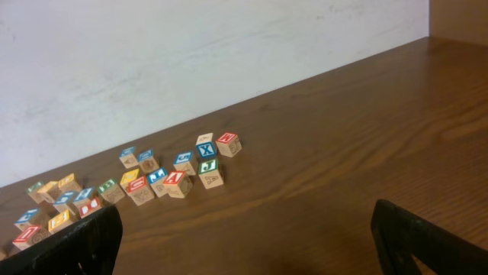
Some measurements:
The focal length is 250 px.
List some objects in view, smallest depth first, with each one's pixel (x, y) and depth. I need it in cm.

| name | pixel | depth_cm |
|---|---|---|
| wooden alphabet block | [32, 235] | 36.7 |
| wooden alphabet block | [177, 184] | 36.8 |
| wooden alphabet block | [210, 175] | 37.0 |
| wooden alphabet block | [65, 218] | 37.6 |
| wooden alphabet block | [95, 205] | 38.2 |
| wooden alphabet block | [139, 189] | 38.7 |
| wooden alphabet block | [155, 179] | 39.2 |
| wooden alphabet block | [186, 162] | 40.8 |
| wooden alphabet block | [110, 191] | 41.1 |
| wooden alphabet block | [34, 216] | 41.2 |
| wooden alphabet block | [86, 195] | 41.2 |
| wooden alphabet block | [65, 202] | 41.9 |
| wooden alphabet block | [229, 144] | 42.4 |
| wooden alphabet block | [130, 176] | 42.4 |
| wooden alphabet block | [206, 148] | 44.8 |
| wooden alphabet block | [147, 162] | 46.0 |
| wooden alphabet block | [49, 192] | 47.4 |
| wooden alphabet block | [69, 182] | 47.6 |
| wooden alphabet block | [32, 191] | 49.1 |
| wooden alphabet block | [127, 157] | 49.8 |

